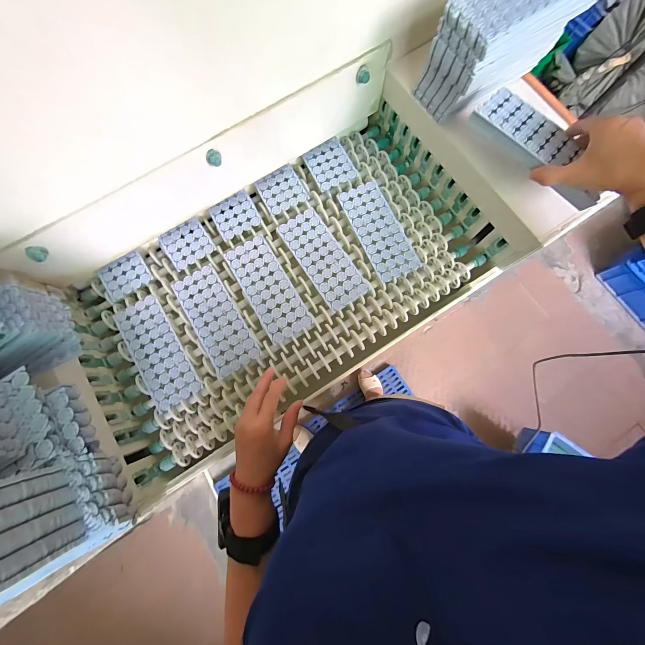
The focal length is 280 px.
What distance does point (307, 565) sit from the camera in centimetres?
22.2

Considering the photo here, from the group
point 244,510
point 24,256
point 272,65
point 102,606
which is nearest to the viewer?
point 244,510

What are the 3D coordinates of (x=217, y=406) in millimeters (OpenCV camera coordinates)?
(-187, 148, 496)

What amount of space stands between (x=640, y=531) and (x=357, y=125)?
70.0cm

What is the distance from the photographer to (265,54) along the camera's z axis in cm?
45.7

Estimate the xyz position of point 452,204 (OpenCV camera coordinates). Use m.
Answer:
(0.255, -0.232, 0.548)

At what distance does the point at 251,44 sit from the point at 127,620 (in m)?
2.23

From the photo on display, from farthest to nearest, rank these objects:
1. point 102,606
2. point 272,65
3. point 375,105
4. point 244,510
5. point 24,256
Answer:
1. point 102,606
2. point 375,105
3. point 272,65
4. point 24,256
5. point 244,510

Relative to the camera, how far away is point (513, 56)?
394 mm

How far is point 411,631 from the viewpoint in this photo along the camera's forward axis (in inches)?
6.20

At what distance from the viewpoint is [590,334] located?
4.540 ft

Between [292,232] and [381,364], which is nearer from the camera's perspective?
[292,232]

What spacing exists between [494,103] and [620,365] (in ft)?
4.12

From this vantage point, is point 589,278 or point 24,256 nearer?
point 24,256

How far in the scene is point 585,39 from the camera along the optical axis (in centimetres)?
153.1

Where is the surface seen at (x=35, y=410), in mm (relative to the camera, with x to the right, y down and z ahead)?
(-317, 98, 308)

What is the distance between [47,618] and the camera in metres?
1.27

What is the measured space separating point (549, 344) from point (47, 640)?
2.77m

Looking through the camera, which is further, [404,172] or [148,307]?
[404,172]

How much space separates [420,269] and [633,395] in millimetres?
1197

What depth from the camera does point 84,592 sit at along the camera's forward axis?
1294 millimetres

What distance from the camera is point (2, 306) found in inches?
13.81

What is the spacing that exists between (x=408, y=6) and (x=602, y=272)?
5.427 ft
